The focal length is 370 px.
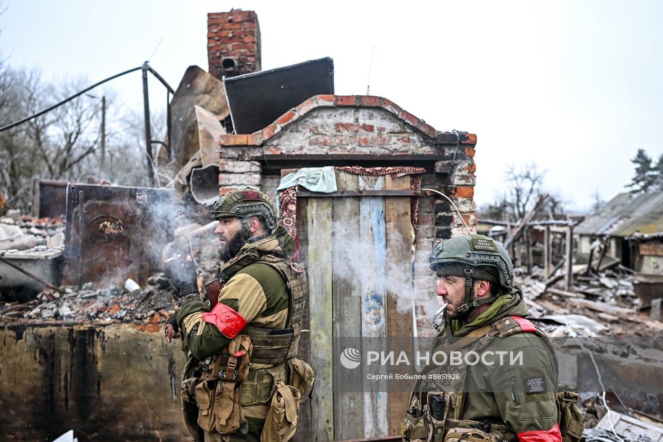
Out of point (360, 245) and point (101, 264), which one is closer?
point (360, 245)

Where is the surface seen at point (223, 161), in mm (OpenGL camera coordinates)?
(-1014, 555, -3490)

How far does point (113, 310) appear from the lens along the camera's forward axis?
12.5ft

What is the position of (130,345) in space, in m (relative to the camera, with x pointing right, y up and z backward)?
(-1.91, -1.18, -3.53)

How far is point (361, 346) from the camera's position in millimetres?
3432

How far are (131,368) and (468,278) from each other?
10.8ft

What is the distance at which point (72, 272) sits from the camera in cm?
426

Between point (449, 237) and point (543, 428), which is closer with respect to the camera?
point (543, 428)

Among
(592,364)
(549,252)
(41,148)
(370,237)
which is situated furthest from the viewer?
(41,148)

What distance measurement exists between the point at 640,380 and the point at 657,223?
18557 millimetres

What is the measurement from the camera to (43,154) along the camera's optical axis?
72.9ft

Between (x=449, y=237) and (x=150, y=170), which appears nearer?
(x=449, y=237)

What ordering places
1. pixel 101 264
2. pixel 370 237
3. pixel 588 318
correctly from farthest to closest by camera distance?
1. pixel 588 318
2. pixel 101 264
3. pixel 370 237

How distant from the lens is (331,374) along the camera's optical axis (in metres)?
3.40

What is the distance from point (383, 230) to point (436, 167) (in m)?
0.79

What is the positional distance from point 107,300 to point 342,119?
3.12 meters

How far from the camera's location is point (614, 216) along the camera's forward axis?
78.5 feet

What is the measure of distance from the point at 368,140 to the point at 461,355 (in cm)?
231

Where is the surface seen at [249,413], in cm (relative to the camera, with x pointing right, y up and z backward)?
(-50, -118, -229)

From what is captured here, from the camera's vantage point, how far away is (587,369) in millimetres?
5047

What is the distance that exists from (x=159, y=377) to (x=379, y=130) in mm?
3131

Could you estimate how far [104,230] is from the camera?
4.23m

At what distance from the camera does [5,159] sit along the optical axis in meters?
19.6
